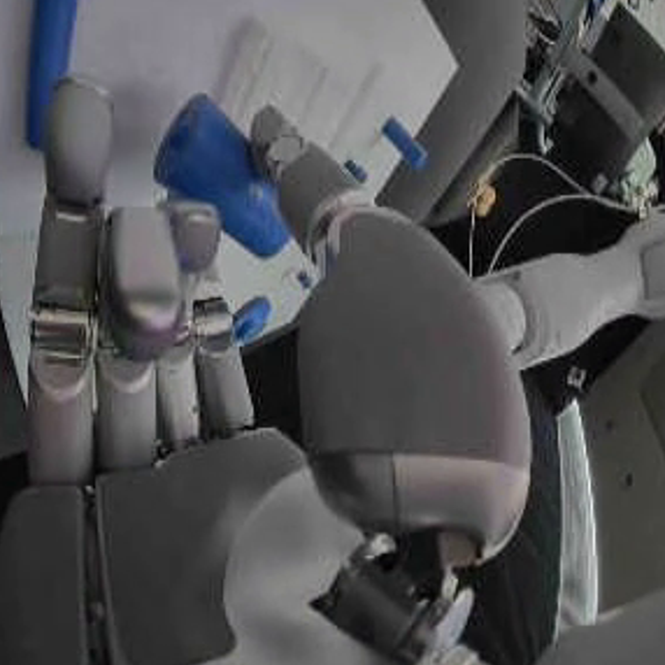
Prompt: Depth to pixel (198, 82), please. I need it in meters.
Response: about 0.110 m

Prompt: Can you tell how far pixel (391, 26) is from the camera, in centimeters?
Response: about 16.9 cm

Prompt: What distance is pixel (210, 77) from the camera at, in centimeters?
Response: about 11.2 cm

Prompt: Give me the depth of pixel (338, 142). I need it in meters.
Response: about 0.217 m

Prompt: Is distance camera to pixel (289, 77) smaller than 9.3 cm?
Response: no

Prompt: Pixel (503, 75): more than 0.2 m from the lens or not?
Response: yes

